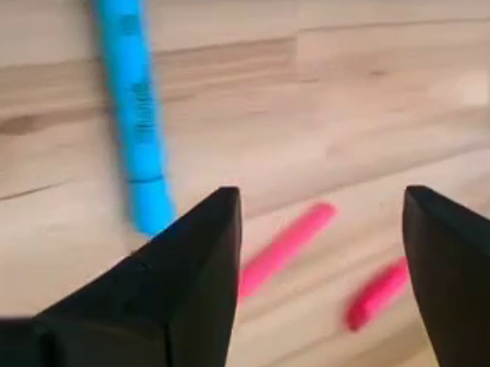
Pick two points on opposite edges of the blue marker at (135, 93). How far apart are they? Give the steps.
True span ≈ 1.9 cm
Endpoints: (109, 97), (156, 91)
Apparent span = √((156 - 109)² + (97 - 91)²) = 47 px
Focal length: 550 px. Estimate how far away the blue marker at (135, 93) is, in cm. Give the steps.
Depth = focal length × true span / apparent span = 550 × 1.9 / 47 = 22.2 cm
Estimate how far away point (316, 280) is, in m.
0.32
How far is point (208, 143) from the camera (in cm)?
26.4
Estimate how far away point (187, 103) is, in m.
0.25
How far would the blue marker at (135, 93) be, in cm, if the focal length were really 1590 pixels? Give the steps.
Depth = focal length × true span / apparent span = 1590 × 1.9 / 47 = 64.3 cm
